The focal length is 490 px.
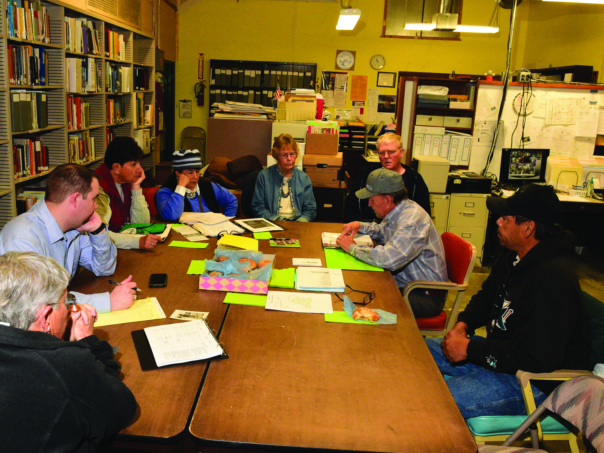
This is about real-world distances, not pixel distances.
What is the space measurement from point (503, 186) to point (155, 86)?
4.76 metres

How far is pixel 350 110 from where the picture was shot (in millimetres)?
8355

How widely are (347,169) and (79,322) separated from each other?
18.3 feet

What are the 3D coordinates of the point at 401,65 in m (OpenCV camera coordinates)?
(1.66, -2.70, 8.36)

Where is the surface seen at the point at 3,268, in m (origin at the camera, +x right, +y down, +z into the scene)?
(-0.75, 0.11, 1.20)

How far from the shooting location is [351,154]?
6725mm

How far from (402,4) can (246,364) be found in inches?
312

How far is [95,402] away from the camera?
120 centimetres

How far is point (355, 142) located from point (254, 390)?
5.44 metres

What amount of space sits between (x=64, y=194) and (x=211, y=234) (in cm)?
116

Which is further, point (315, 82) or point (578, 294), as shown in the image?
point (315, 82)

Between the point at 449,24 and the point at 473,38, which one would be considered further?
the point at 473,38

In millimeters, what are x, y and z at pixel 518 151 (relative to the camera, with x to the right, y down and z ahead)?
(2388, -835, 5626)

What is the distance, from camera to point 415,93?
19.2 ft

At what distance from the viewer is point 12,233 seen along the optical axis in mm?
1989

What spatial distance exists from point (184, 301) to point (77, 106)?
3373mm

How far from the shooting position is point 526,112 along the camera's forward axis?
5770 mm

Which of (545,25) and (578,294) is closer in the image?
(578,294)

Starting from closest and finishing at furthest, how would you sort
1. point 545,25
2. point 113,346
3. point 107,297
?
1. point 113,346
2. point 107,297
3. point 545,25

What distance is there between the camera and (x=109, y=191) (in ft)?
10.6

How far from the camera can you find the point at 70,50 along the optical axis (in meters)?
4.36

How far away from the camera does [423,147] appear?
594 centimetres

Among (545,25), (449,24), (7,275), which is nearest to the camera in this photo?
(7,275)
